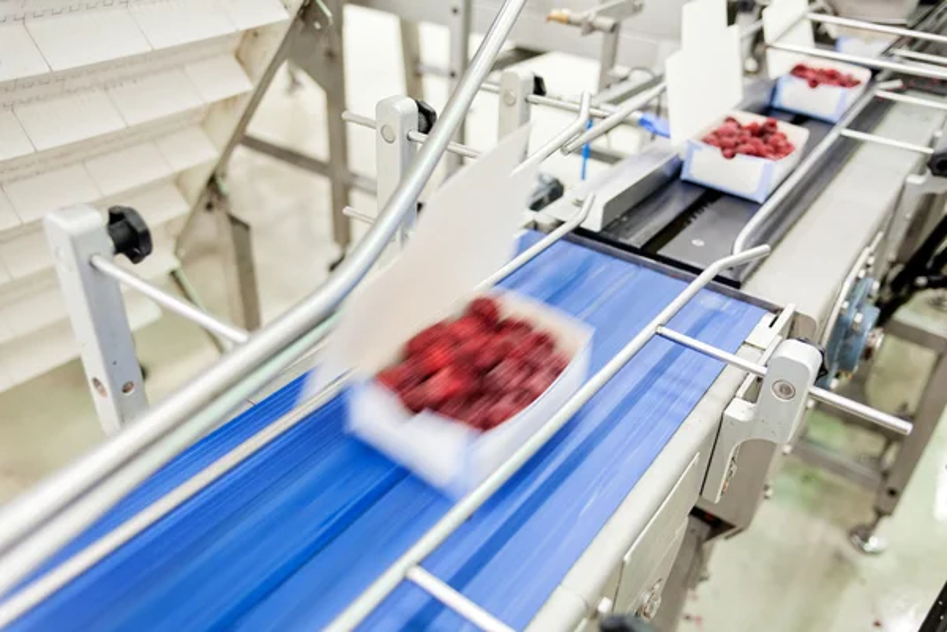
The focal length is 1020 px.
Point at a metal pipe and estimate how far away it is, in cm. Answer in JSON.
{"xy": [812, 394], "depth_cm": 74.0}
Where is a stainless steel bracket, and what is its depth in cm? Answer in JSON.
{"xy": [97, 315], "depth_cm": 73.7}
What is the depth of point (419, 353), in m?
0.708
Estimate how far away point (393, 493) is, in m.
0.683
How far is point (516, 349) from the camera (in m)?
0.725
